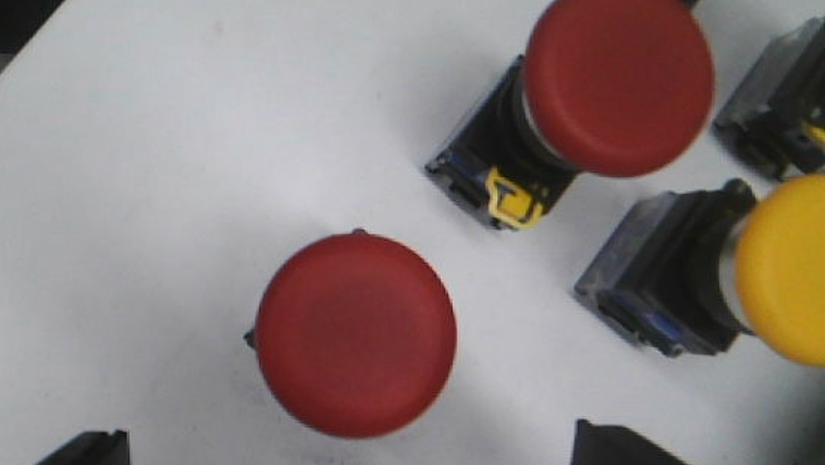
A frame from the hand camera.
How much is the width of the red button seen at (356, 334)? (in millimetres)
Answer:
38 millimetres
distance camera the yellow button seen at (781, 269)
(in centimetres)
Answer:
14.4 centimetres
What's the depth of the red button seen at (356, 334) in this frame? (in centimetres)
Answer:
13.5 centimetres
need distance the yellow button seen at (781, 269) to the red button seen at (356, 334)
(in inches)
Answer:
3.3 inches
